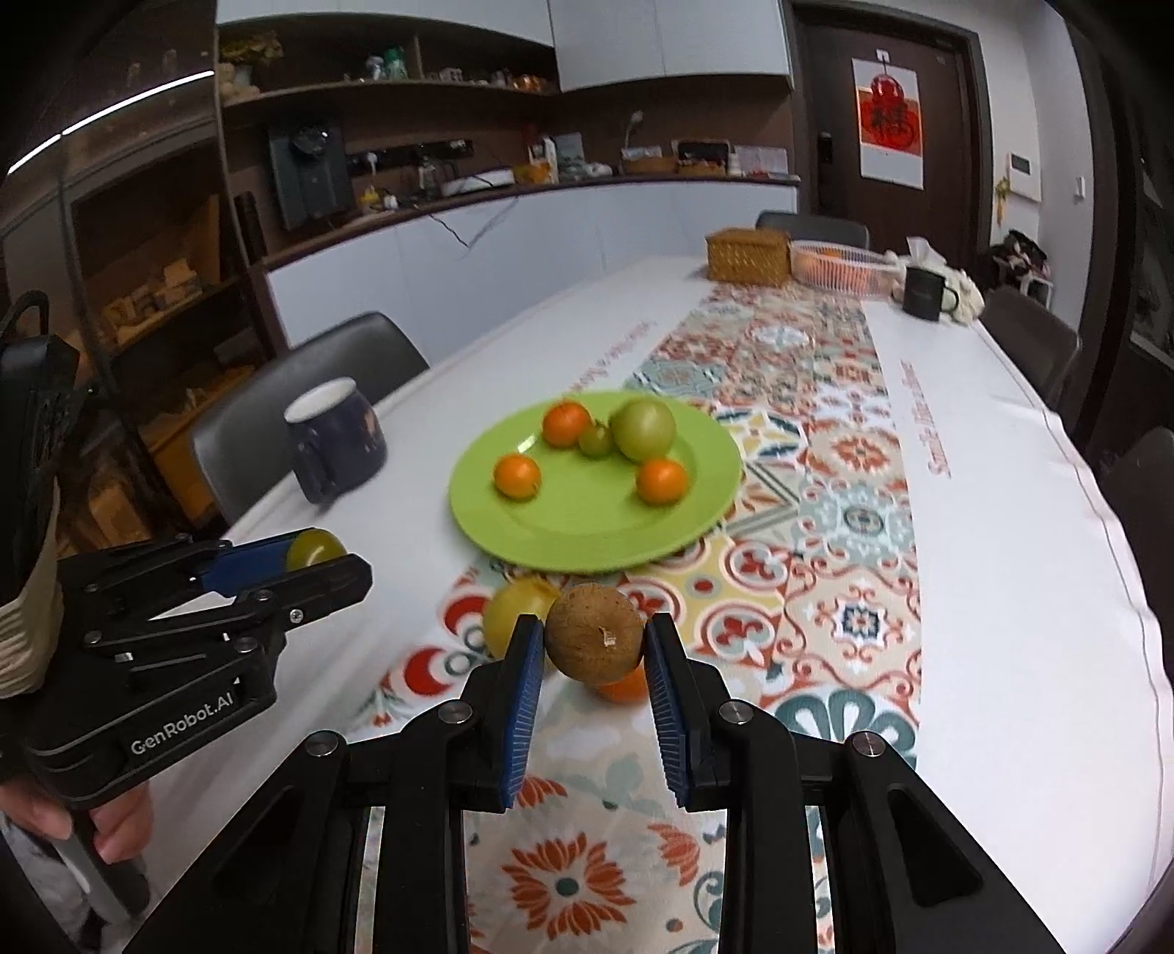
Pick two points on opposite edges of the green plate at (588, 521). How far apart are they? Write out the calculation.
Real size ~ 21.3 cm
Edge pixels: (449, 487), (738, 485)
Size in the image = sqrt((738 - 449)**2 + (487 - 485)**2) = 289 px
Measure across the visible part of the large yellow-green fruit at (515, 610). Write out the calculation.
Real size ~ 4.3 cm
Edge pixels: (484, 639), (547, 581)
Size in the image = sqrt((547 - 484)**2 + (639 - 581)**2) = 86 px
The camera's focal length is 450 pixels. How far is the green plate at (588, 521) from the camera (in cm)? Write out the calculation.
Distance = focal length * real size / size in the image = 450 * 21.3 / 289 = 33.2 cm
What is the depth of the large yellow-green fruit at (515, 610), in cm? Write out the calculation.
Distance = focal length * real size / size in the image = 450 * 4.3 / 86 = 22.5 cm
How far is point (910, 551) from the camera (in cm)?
25.9
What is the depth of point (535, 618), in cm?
11.3
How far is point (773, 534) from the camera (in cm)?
28.9
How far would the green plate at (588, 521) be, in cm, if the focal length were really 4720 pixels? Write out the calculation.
Distance = focal length * real size / size in the image = 4720 * 21.3 / 289 = 347.9 cm
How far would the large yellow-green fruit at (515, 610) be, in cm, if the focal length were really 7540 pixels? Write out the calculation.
Distance = focal length * real size / size in the image = 7540 * 4.3 / 86 = 377.0 cm
